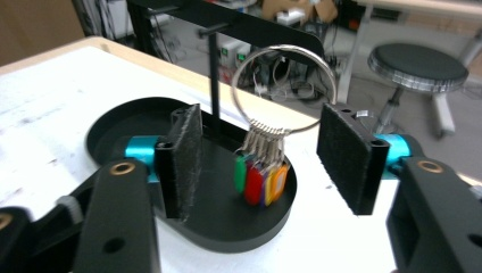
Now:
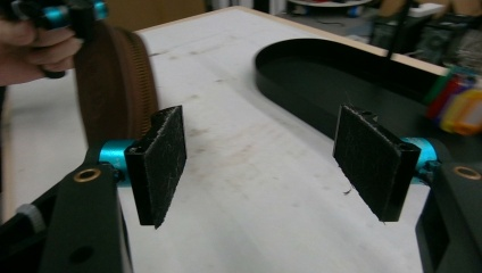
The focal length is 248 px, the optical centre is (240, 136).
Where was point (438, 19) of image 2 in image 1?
[303, 26]
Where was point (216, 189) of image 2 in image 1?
out of view
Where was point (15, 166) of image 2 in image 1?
out of view
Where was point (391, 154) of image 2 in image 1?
on the gripper
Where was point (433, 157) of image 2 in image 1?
on the gripper
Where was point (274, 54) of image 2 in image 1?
[117, 117]
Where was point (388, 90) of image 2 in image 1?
[222, 146]
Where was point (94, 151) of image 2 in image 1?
on the gripper
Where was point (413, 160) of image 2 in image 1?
on the gripper
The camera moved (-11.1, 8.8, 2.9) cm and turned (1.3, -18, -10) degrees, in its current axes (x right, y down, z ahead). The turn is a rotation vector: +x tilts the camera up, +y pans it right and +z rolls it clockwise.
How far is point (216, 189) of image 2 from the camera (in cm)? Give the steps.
Match in image 1: out of view, so can't triangulate
Estimated depth ≈ 21.9 cm
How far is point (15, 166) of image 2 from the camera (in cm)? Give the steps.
Match in image 1: out of view, so can't triangulate
Estimated depth ≈ 25.2 cm
